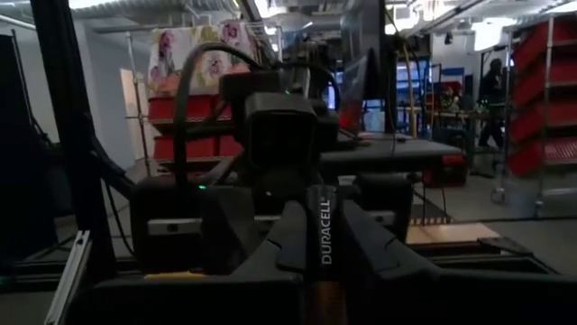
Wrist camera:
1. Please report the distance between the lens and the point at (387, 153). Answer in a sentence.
The photo places the point at (387, 153) at a depth of 0.83m.
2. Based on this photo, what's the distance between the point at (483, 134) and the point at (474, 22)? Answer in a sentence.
The point at (474, 22) lies at a distance from the point at (483, 134) of about 1.64m.
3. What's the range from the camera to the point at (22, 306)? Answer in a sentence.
From the lens, the point at (22, 306) is about 0.46m away.
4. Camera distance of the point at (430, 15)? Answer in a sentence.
From the viewpoint of this photo, the point at (430, 15) is 4.22m away.
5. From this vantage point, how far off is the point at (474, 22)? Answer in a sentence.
From the lens, the point at (474, 22) is about 4.07m away.
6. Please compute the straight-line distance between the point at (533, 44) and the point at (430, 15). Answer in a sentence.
The segment joining the point at (533, 44) and the point at (430, 15) has a length of 1.95m.
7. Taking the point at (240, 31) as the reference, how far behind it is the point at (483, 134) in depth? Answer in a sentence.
Relative to the camera, the point at (483, 134) is deeper than the point at (240, 31) by 1.41m.
